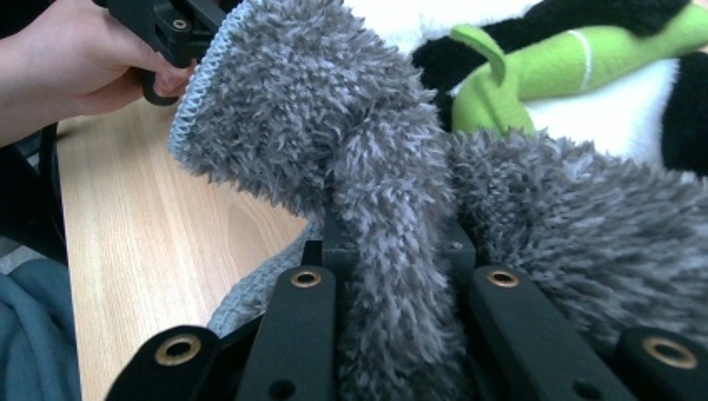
the surface at (667, 214) distance to camera:
0.079 m.
estimated depth of the surface at (391, 376):
0.068 m.
closest to lens, the surface at (264, 289) or the surface at (179, 251):
The surface at (264, 289).
measured distance the surface at (179, 251) to the surface at (224, 119):
0.173 m.
